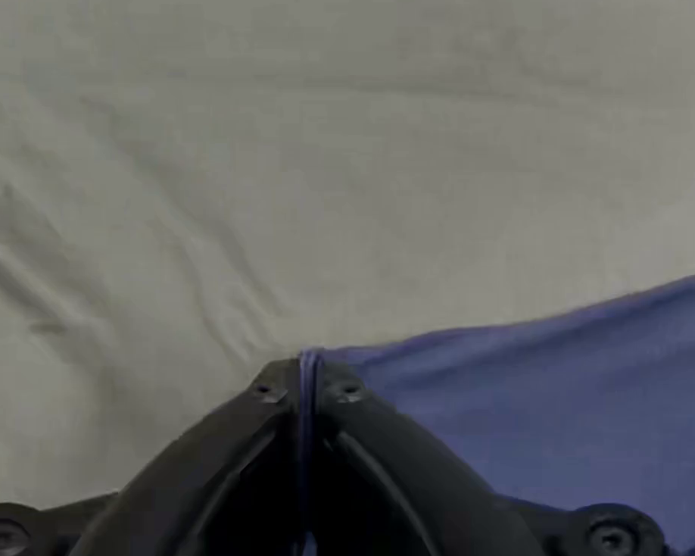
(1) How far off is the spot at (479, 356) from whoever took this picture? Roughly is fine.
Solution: 7 in.
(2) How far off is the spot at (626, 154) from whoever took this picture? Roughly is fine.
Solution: 9 in.
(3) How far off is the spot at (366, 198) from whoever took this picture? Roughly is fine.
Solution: 8 in.
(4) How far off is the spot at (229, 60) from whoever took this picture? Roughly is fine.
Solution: 9 in.
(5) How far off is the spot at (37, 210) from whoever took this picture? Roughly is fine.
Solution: 7 in.
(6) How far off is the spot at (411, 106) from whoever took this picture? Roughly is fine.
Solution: 9 in.
